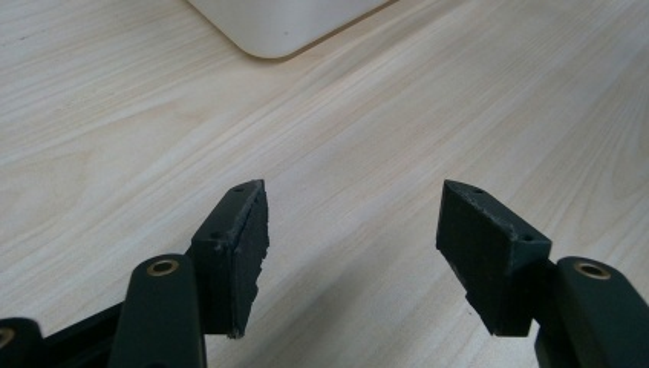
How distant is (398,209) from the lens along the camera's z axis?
157mm

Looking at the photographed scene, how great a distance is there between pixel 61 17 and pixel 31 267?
0.493 ft

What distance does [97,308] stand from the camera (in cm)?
12.4

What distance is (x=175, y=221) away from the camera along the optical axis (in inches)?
5.63

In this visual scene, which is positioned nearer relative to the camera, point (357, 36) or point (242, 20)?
point (242, 20)

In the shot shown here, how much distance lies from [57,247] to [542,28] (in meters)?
0.316

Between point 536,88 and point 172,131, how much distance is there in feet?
0.707

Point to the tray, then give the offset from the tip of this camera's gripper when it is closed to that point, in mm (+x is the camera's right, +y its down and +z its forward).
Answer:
(282, 31), offset (-31, -86, 58)

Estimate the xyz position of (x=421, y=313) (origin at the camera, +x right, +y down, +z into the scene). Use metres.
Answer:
(0.040, 0.053, 0.136)

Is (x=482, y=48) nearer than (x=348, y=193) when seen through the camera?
No

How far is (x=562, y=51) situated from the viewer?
22.7cm

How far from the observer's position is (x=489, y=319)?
7.6cm

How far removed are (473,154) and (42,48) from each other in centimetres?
24.1

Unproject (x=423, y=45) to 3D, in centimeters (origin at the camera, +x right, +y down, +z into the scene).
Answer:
(6.4, -9.0, 21.4)

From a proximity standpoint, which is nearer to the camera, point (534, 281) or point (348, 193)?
point (534, 281)

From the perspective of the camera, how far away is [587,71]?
8.63 inches

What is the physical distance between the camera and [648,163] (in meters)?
0.186

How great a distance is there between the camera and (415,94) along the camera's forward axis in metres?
0.193
